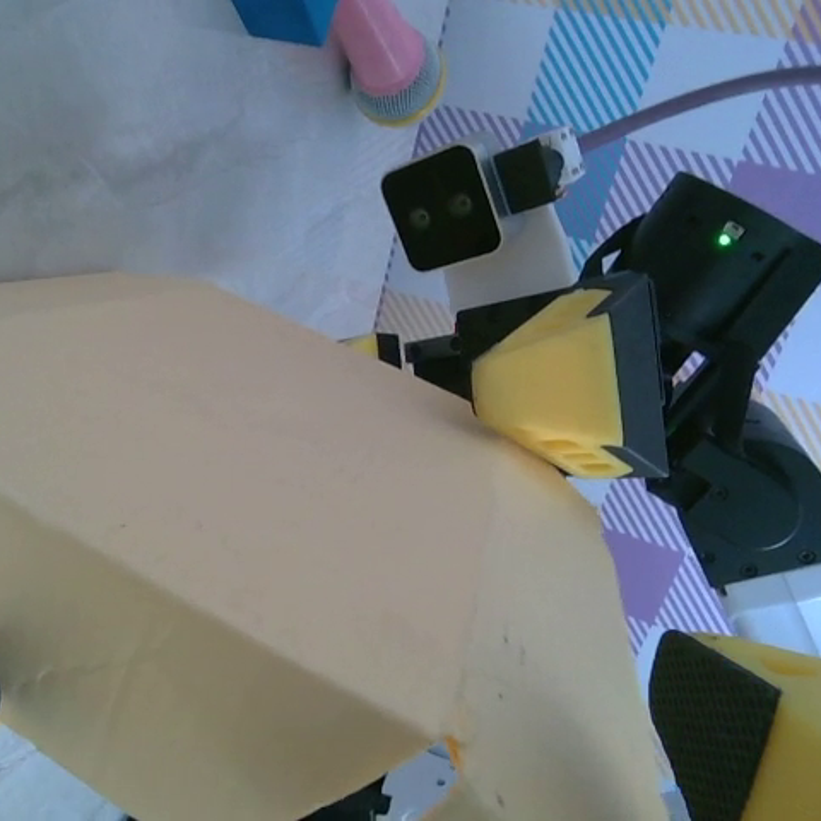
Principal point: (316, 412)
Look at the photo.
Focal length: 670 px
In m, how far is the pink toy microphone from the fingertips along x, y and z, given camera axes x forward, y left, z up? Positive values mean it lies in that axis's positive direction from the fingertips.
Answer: [0.248, -0.040, 0.210]
